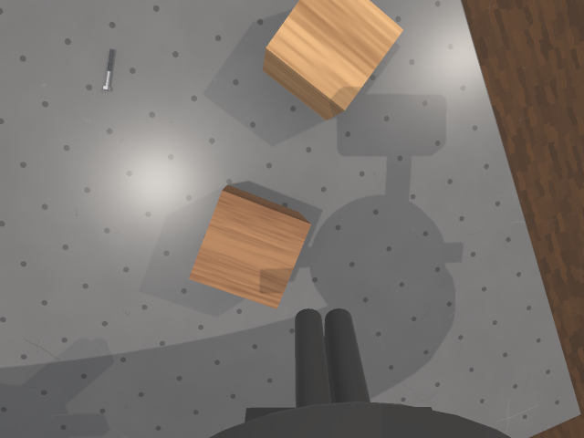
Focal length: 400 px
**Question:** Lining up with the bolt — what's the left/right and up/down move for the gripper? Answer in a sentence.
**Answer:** The alignment correction needed for the bolt in the end effector's frame is 0.134 m left and 0.074 m up.

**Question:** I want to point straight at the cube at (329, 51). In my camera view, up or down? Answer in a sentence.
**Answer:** In the camera picture, the vertical way to aim at the cube at (329, 51) is up.

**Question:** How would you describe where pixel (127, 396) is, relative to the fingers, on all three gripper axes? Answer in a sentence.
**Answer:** Your fingertips get to pixel (127, 396) if you move the hand 0.137 m left, 0.157 m down and 0.118 m forward.

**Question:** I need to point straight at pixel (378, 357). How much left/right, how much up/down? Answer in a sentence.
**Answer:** Lining up the fingers on pixel (378, 357) means moving them 0.060 m right and 0.142 m down.

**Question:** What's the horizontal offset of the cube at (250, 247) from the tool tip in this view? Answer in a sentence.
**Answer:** I need to move sideways to line up with the cube at (250, 247), and the move is 0.035 m left.

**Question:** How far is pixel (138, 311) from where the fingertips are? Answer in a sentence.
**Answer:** From the end effector fingertips to pixel (138, 311) it is 0.207 m.

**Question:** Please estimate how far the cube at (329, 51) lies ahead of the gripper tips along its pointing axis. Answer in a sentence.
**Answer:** In the pointing direction, the distance still to close between the jaws and the cube at (329, 51) is 0.141 m.

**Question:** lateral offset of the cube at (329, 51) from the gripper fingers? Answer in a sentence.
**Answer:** The side offset from the fingertips to the cube at (329, 51) works out to 0.012 m right.

